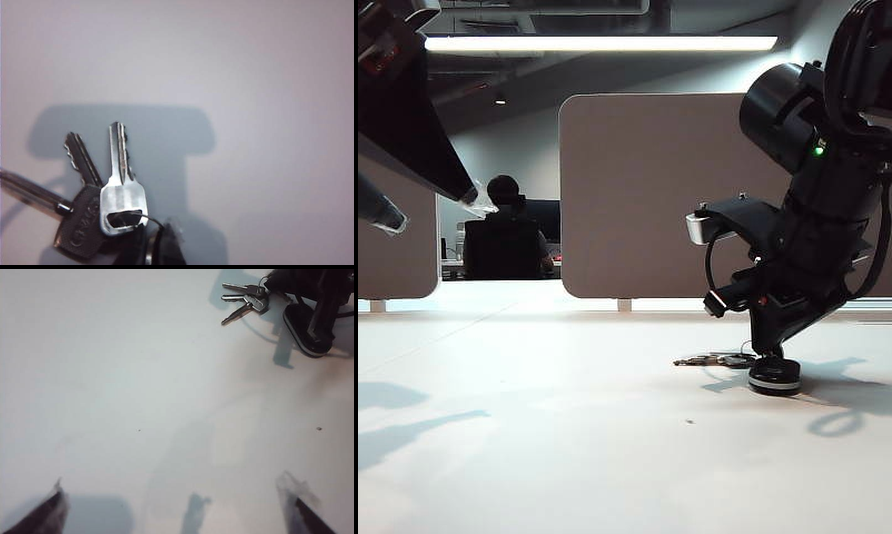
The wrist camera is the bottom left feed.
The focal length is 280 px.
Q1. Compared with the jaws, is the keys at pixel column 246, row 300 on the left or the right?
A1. right

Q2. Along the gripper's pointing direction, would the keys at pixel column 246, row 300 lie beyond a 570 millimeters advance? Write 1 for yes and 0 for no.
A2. 0

